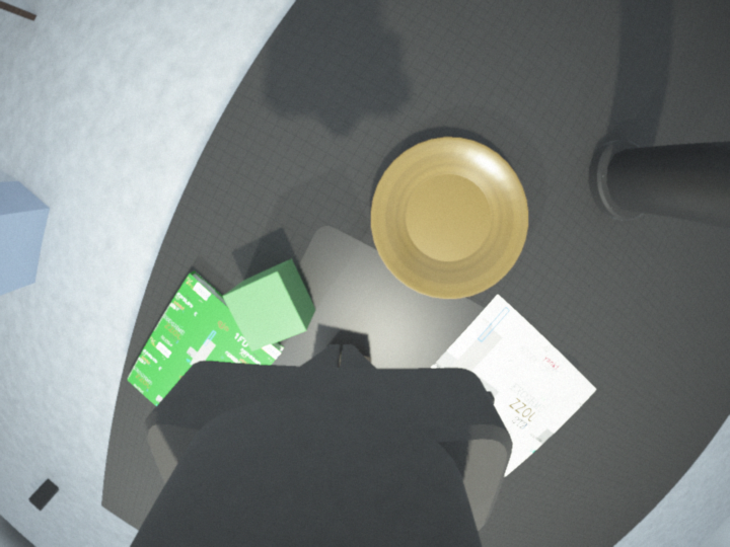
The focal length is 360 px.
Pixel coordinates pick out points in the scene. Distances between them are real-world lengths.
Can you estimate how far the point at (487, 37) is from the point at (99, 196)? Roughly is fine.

1346 mm

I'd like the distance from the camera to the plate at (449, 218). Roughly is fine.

336 mm

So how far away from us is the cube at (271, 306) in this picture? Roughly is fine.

302 mm

